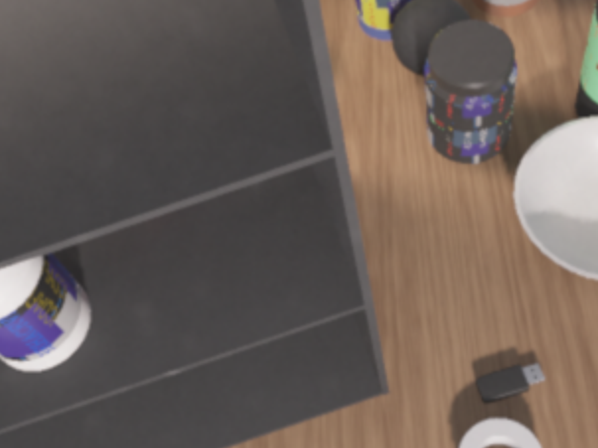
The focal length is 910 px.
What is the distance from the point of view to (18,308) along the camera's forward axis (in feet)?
1.47

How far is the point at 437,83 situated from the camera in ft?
2.13

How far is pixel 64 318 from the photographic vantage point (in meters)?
0.49

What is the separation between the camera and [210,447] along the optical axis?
0.64m

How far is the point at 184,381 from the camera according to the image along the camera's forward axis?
66.6cm

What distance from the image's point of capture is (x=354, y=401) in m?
0.64

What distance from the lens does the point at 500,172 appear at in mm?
714

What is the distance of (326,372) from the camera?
65.4cm
